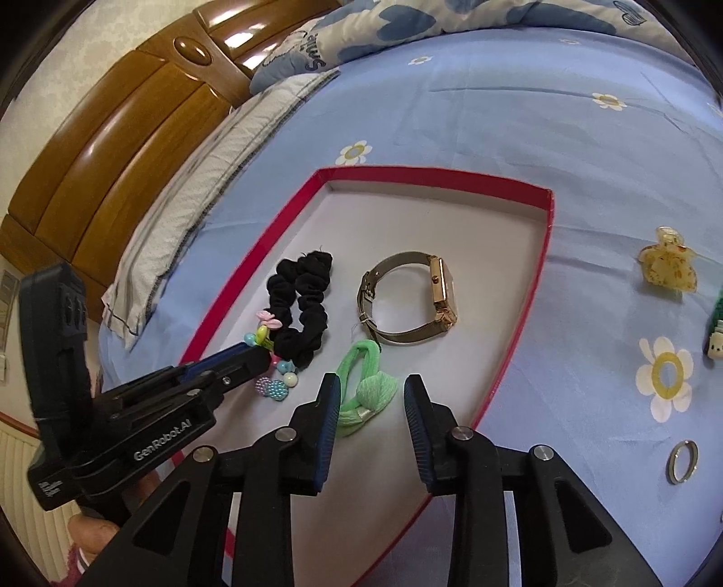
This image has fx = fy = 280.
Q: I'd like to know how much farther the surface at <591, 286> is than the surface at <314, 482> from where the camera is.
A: 5.4 centimeters.
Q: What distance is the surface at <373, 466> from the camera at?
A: 12.8 centimeters.
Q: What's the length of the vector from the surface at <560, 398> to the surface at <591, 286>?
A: 6.7 centimeters.
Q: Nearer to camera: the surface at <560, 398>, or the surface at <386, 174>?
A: The surface at <560, 398>.
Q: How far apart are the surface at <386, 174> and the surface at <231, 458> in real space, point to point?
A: 21.6 centimeters.
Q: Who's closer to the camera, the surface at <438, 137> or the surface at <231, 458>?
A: The surface at <231, 458>.
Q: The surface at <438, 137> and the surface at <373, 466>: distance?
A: 27.7 centimeters.
